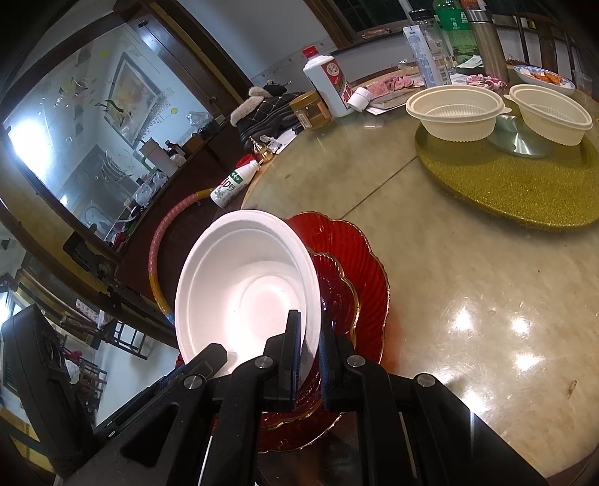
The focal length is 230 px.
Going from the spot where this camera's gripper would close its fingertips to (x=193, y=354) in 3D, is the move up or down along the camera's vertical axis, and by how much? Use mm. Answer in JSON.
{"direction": "down", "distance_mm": 39}

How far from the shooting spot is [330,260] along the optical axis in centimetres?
18.1

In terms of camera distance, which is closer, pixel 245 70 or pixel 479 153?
pixel 479 153

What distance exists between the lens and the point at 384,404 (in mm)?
56

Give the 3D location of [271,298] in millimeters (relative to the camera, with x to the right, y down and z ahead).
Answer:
(-25, 31, 168)

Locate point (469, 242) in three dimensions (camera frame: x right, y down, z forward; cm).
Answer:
(16.1, -1.5, 18.6)

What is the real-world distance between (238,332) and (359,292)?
10.0 centimetres

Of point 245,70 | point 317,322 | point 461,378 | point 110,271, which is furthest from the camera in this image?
point 245,70

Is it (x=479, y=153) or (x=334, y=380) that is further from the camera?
(x=479, y=153)

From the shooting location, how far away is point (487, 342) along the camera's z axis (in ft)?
0.432

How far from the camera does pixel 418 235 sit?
0.733ft

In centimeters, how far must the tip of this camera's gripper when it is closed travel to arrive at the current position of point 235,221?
7.9

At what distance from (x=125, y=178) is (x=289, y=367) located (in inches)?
54.54

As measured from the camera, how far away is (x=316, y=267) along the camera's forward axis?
19.3cm

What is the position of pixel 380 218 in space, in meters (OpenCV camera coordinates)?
(0.089, -0.046, 0.264)

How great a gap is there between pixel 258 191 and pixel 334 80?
298 millimetres

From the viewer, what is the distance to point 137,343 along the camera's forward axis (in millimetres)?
1879

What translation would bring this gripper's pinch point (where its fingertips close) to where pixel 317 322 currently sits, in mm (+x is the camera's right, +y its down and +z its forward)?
(4, -7, -26)

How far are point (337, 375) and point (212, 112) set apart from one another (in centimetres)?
180.5

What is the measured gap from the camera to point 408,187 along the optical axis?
26.7 centimetres

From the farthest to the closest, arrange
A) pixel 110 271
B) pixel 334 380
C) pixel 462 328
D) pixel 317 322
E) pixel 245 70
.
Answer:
1. pixel 245 70
2. pixel 110 271
3. pixel 462 328
4. pixel 317 322
5. pixel 334 380

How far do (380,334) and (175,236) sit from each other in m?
1.163

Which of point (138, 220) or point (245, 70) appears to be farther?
point (245, 70)

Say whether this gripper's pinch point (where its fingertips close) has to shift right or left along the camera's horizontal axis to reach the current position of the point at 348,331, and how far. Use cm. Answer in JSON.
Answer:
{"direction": "right", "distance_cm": 2.7}

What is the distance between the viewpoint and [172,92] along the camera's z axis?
1.053 m

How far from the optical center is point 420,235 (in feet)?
0.728

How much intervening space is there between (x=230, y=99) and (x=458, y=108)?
5.063ft
